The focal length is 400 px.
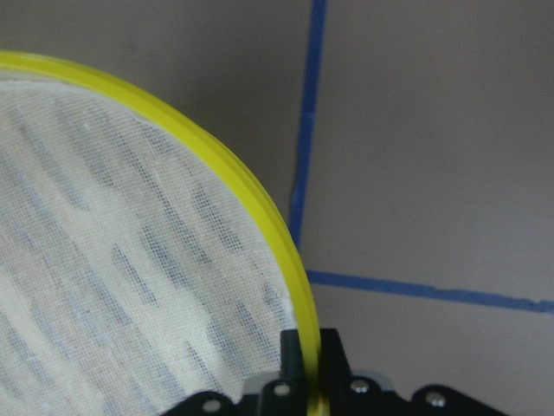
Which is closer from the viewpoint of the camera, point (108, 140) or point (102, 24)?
point (108, 140)

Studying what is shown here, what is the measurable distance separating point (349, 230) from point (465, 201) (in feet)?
0.27

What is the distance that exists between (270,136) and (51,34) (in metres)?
0.17

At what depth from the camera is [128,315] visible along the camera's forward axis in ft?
0.54

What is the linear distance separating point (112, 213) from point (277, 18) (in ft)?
0.60

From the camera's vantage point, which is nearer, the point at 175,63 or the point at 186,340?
the point at 186,340

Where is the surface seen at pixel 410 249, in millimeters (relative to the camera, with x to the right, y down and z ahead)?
(94, 32, 292)

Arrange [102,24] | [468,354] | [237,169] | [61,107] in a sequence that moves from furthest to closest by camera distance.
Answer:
1. [468,354]
2. [102,24]
3. [61,107]
4. [237,169]

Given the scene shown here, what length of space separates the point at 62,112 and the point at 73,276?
66 mm

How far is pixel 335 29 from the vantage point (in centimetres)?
26.8

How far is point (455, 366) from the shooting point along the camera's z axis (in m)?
0.31

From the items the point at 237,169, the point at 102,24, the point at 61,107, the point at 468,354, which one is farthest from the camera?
the point at 468,354

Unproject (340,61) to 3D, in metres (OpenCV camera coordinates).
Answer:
(0.040, -0.097, 0.272)

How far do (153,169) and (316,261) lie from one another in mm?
171

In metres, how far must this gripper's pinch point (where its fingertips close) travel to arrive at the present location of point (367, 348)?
0.17

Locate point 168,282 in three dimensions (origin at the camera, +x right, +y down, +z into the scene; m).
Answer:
(-0.047, 0.032, 0.164)

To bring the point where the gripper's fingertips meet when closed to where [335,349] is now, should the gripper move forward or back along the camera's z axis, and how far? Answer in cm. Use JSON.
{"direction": "back", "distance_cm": 2.0}

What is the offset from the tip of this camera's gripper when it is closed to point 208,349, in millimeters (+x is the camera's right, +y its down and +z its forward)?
(-41, 0, 6)

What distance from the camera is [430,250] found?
29.1cm

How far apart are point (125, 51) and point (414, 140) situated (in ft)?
0.68

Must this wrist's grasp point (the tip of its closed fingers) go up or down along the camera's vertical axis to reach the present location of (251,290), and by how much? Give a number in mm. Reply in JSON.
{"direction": "up", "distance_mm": 26}

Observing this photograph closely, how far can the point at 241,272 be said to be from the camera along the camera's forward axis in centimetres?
15.9

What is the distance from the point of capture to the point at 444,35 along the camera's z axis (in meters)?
0.25

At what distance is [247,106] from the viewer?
0.920 feet

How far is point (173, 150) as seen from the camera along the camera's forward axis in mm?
149

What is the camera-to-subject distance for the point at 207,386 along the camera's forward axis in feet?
0.55

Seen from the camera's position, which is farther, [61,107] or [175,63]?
[175,63]
